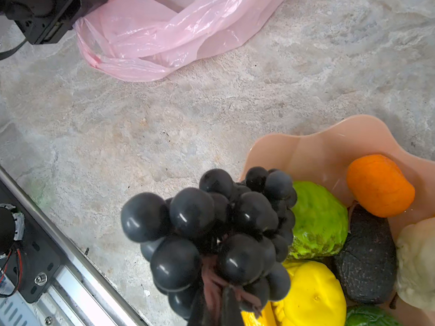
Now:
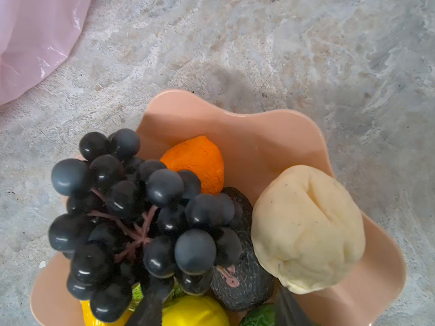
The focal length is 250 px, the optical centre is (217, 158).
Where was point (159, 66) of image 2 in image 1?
[326, 84]
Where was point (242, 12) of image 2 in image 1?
[415, 71]
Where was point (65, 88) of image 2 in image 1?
[239, 70]
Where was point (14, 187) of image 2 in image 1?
[169, 130]
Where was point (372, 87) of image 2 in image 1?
out of view
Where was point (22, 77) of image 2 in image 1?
[211, 49]
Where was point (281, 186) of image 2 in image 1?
out of view
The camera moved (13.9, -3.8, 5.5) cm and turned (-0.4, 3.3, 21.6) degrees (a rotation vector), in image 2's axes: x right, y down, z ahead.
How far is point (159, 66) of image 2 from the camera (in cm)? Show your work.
Match in image 1: (326, 84)
Lens distortion: small, but non-square pixels can throw off triangulation
Depth ≈ 26.3 cm
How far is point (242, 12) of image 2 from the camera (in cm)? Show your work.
Match in image 1: (415, 71)
Lens distortion: small, but non-square pixels can throw off triangulation
Depth ≈ 25.0 cm
